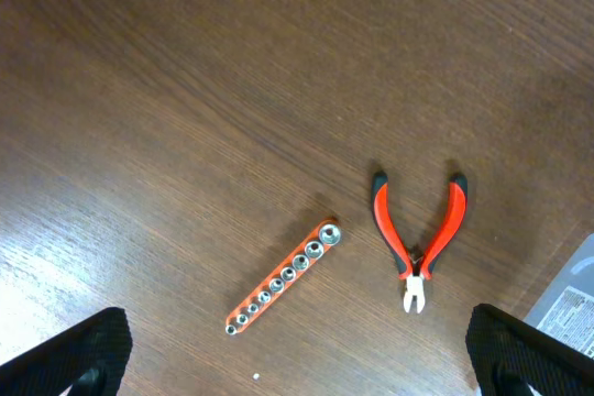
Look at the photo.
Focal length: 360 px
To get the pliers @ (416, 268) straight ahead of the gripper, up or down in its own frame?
Down
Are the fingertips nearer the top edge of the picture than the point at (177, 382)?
Yes
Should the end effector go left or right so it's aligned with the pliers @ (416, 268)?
Right
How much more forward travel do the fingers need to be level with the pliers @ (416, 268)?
Around 5.9 inches
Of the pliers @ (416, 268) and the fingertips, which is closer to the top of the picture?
The pliers @ (416, 268)
